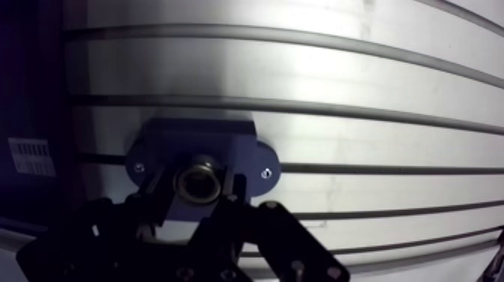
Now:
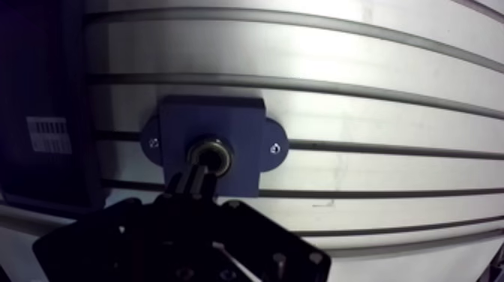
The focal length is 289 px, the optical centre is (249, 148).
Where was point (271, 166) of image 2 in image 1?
[262, 191]
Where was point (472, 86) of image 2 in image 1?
[470, 103]
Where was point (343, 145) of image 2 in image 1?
[337, 166]
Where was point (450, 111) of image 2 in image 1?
[447, 129]
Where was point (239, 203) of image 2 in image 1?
moved
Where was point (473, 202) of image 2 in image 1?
[468, 217]
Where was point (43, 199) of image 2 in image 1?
[29, 222]
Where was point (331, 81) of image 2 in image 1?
[325, 102]
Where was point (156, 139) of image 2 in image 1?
[141, 164]
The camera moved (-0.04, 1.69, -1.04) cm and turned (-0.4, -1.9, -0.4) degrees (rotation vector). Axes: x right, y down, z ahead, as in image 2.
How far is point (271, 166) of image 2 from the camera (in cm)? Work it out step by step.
Same point in image 1: (262, 191)
Lens distortion: small
Corrected for the turn = (262, 191) rotated by (0.4, 1.9, 0.4) degrees = (271, 189)
Shift in y = 189 - 166 = 23 px
Pixels from centre = 189 - 148 = 41 px
Depth = (focal length · move down - pixels from centre · move ahead) / shift = (289 · 1.69 - 41 · (-1.04)) / 23 = (488.41 - (-42.64)) / 23 = 531.05 / 23 = 23.1 cm
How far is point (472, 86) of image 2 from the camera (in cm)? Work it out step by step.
Same point in image 1: (470, 103)
Lens distortion: too large to triangulate
Estimated depth ≈ 21.1 cm
